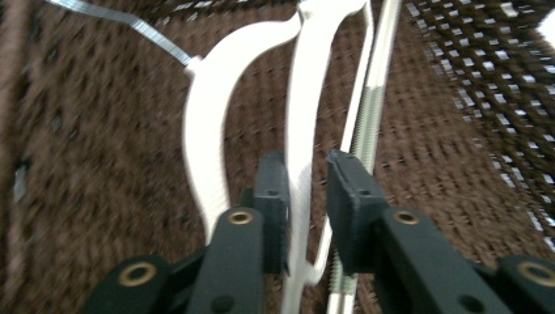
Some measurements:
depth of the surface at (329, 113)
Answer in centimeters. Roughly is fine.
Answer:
Approximately 22 centimeters
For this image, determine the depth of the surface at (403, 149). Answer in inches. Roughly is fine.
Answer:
Approximately 8 inches
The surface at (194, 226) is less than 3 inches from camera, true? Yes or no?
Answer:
No
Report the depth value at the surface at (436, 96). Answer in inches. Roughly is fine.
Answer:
Approximately 9 inches
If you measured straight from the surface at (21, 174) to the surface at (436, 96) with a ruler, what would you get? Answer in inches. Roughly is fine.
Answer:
Approximately 10 inches
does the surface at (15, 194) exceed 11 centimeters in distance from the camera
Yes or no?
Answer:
No
